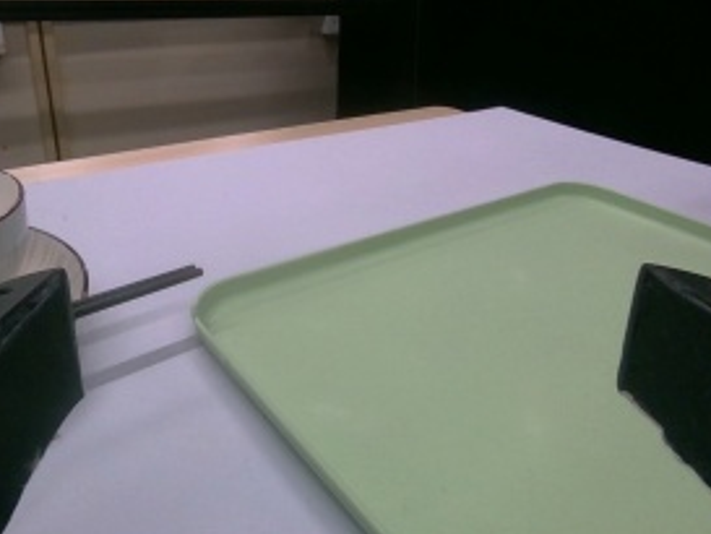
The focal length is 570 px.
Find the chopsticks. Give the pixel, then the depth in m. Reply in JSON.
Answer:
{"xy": [136, 290], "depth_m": 0.250}

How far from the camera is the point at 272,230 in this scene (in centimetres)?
39.8

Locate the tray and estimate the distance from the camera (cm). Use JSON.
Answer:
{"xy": [470, 368], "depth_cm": 28.5}

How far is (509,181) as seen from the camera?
1.752 feet

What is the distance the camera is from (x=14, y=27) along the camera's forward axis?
1238 millimetres

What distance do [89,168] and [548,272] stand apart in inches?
16.92

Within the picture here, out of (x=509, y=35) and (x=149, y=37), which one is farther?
(x=149, y=37)

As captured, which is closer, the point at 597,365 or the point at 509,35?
the point at 597,365

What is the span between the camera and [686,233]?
45.4cm

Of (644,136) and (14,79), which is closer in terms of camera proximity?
(644,136)

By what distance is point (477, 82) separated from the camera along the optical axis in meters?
1.191

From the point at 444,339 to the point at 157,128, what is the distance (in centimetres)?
150.1

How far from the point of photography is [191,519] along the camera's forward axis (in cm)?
19.6

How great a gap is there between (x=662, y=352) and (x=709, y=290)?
0.011 m

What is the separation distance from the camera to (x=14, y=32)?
124.3 cm

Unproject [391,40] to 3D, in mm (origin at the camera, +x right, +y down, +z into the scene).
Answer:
(88, -561, 1400)

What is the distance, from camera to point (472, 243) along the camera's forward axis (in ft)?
1.324

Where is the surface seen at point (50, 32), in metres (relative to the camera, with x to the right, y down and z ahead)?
(-0.751, -0.580, 1.300)

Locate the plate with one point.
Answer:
[53, 261]

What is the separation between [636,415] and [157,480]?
0.688ft
